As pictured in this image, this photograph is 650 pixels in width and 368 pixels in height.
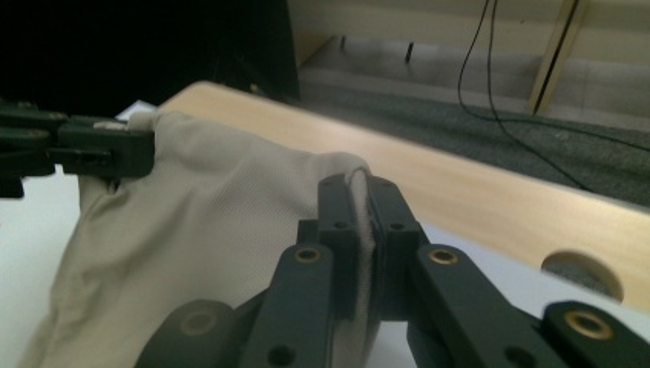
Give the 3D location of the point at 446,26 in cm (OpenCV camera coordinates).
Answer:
(44.7, -57.3, 119.9)

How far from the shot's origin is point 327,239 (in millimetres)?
78

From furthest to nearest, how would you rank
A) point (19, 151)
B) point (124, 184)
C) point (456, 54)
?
point (456, 54) > point (124, 184) > point (19, 151)

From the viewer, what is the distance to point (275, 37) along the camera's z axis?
119.6cm

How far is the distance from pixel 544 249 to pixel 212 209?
0.826ft

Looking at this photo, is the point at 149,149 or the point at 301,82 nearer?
the point at 149,149

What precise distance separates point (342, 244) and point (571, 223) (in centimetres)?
27.9

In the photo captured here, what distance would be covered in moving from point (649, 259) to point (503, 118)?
119.2 centimetres

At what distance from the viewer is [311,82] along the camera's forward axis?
169.8cm

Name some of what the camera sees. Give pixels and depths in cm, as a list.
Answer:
- trousers (215, 221): 16.4 cm

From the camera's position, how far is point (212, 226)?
0.536 feet

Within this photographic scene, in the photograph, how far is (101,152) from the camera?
0.536 feet

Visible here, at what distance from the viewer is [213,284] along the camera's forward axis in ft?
0.501

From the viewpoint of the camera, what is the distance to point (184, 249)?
0.163m

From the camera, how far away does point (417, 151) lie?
1.166 feet

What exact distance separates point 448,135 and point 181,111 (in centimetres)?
106.0

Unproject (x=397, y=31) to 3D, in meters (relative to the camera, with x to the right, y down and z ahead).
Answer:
(0.292, -0.603, 1.303)

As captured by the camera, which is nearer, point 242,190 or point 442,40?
point 242,190
